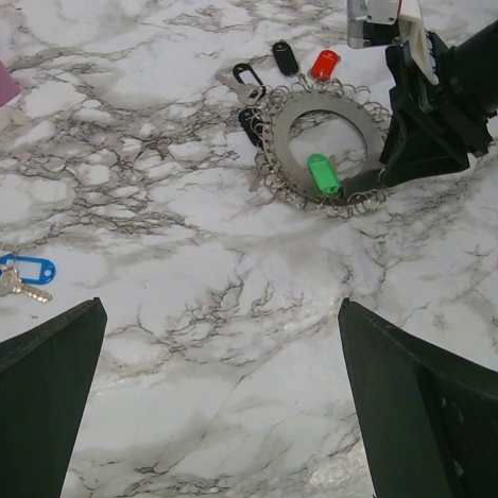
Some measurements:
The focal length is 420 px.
If you widened the canvas to add room next to the silver key located at (x=3, y=281) on the side away from the green key located at (x=319, y=165), which edge would you extend, left or right? Answer: left
Suppose the picture were reflected as in a mirror. Where would the silver key located at (x=3, y=281) sit relative to the gripper, left or right? Answer: right
If the red key located at (x=324, y=66) were pushed to the right in the image, would it end up nearer the photo's centre? Answer: no
Measuring the green key located at (x=319, y=165)'s sideways offset from the gripper along the camera's left-to-right axis, is it negative or positive? Answer: positive
